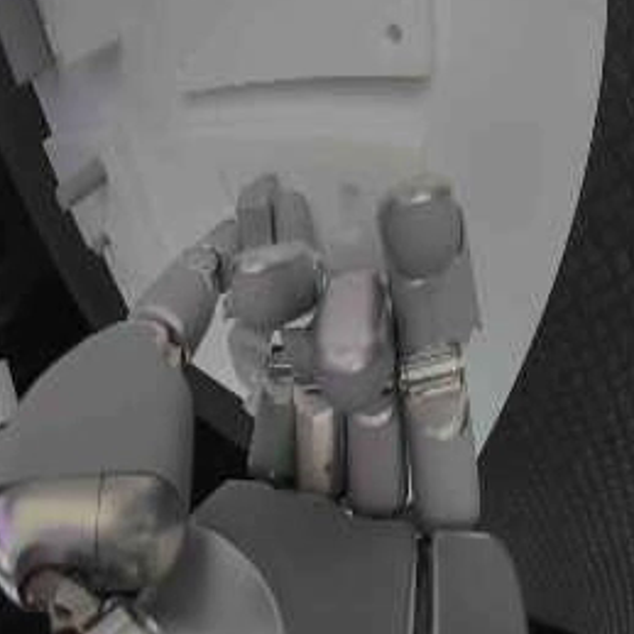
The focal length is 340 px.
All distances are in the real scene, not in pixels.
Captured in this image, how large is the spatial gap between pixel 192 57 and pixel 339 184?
7.5cm

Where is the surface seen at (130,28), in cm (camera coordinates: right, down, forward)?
(-8.6, -11.6, 12.1)

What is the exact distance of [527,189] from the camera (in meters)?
0.095

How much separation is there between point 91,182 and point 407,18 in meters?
0.197

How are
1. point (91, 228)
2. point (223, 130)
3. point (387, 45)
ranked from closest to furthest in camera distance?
point (387, 45) → point (223, 130) → point (91, 228)

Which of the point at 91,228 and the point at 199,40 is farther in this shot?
the point at 91,228

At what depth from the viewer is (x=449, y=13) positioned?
0.078 meters

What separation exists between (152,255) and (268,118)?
0.142 meters

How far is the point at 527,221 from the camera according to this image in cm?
10.1

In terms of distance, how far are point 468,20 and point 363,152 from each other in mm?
48

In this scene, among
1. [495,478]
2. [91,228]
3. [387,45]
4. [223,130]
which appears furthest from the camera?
[91,228]

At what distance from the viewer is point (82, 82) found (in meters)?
0.161

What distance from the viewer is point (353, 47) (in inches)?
3.57

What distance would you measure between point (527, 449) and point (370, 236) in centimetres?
12.6

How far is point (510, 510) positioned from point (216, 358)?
25.3 centimetres

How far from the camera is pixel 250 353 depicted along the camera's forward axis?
8.17 inches

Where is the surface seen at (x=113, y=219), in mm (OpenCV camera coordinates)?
(-154, -61, 218)

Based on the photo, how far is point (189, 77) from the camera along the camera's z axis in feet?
0.393

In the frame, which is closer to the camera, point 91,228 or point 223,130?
point 223,130

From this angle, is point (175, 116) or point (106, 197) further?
point (106, 197)

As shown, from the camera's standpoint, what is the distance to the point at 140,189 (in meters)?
0.188

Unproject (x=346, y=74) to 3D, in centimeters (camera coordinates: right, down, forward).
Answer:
(1.2, -6.1, 9.5)

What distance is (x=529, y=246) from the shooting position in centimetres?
10.4
